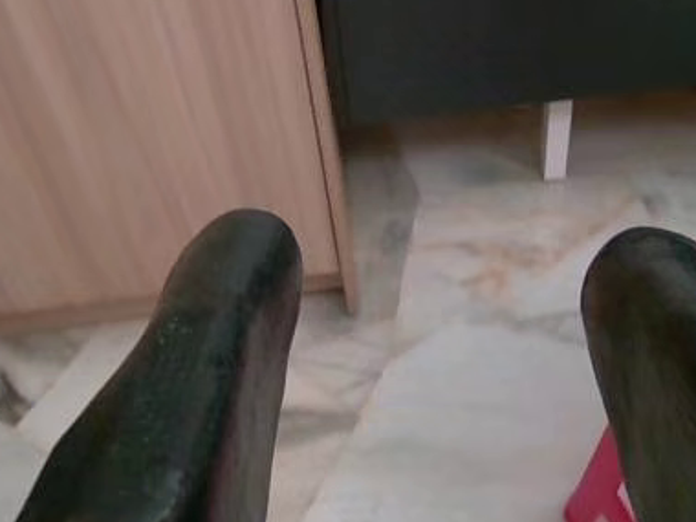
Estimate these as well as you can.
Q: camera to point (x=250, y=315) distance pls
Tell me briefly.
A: 80 mm.
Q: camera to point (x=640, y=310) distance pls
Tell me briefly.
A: 87 mm.
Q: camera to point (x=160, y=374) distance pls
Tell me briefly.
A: 68 mm.
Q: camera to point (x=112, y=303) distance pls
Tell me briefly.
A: 1060 mm.
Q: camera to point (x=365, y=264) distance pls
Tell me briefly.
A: 1186 mm.
